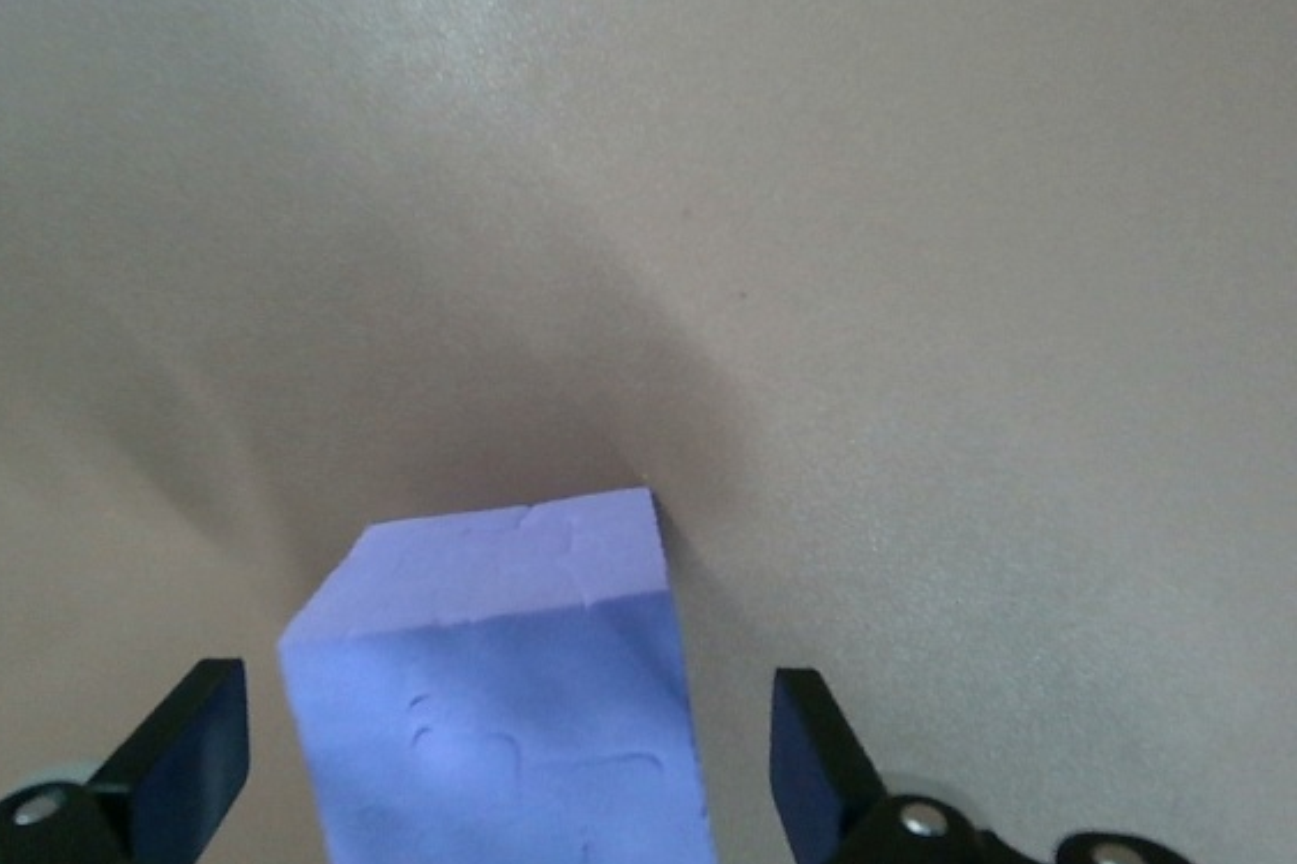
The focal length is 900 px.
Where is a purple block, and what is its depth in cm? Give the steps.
Location: (484, 680)
Edge pixels: (307, 760), (686, 697)
Size in the image = sqrt((686 - 307)**2 + (760 - 697)**2) = 384 px
Physical size ~ 5.7 cm
Depth = focal length * physical size / size in the image = 900 * 5.7 / 384 = 13.4 cm
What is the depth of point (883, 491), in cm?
18.2
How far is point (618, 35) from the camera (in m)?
0.172
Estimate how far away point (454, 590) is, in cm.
14.0
